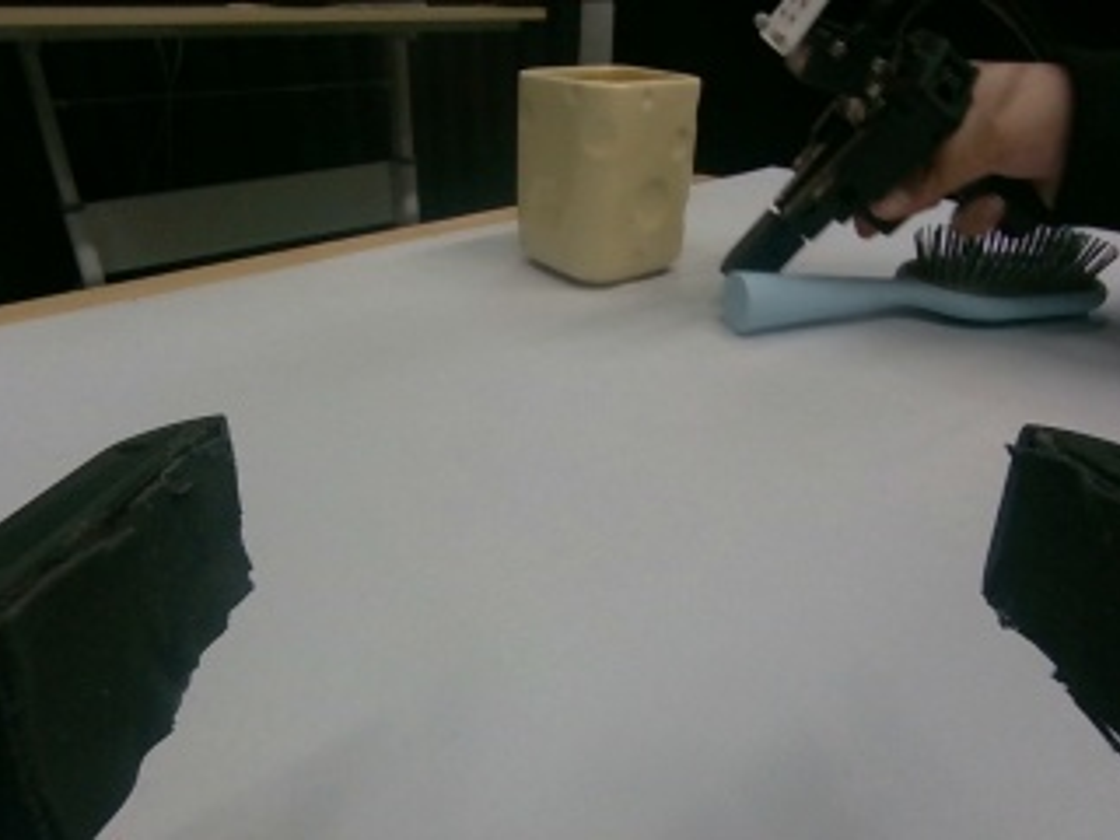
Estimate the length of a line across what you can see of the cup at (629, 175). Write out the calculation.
Physical span ≈ 9.9 cm
Edge pixels: (519, 175), (691, 175)
Span in pixels = 691 − 519 = 172 px
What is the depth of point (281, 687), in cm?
18.8
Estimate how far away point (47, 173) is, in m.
1.563
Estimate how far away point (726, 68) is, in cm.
102.8
